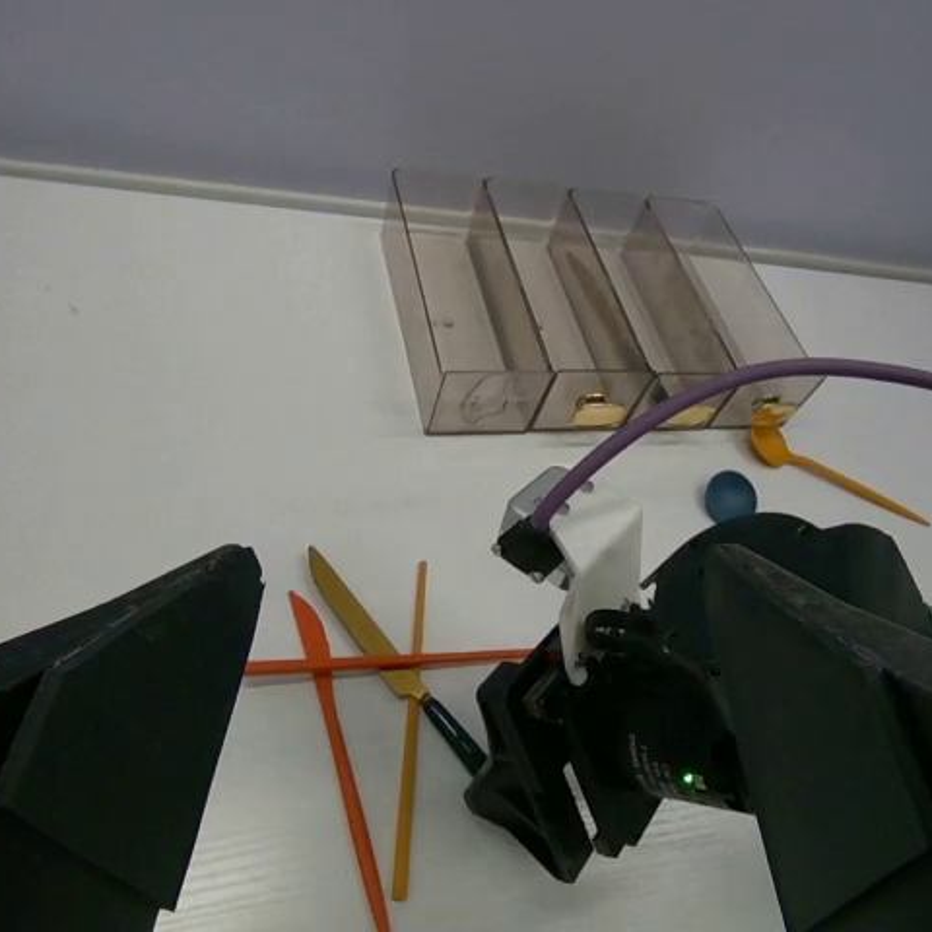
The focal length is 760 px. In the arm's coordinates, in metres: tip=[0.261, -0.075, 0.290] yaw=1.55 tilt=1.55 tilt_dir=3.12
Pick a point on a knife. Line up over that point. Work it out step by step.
Knife: at (406, 684)
Where the gripper would land: (337, 861)
Gap right in the image ≈ 0.025 m
Gap up in the image ≈ 0.092 m
Image right, in the arm's axes = (cos(yaw), sin(yaw)) = (cos(1.55), sin(1.55)) = (0.021, 1.000)
Image up, in the arm's axes = (-sin(yaw), cos(yaw)) = (-1.000, 0.021)
Move = gap right * image right + gap up * image up = 0.025 * (0.021, 1.000) + 0.092 * (-1.000, 0.021) = (-0.091, 0.027) m
Target = tip + move = (0.261, -0.075) + (-0.091, 0.027) = (0.170, -0.048) m
Length of the move = sqrt((-0.091)^2 + 0.027^2) = 0.095 m
Lined up to begin with (within 0.02 m)? 0.095 >= 0.02, so no
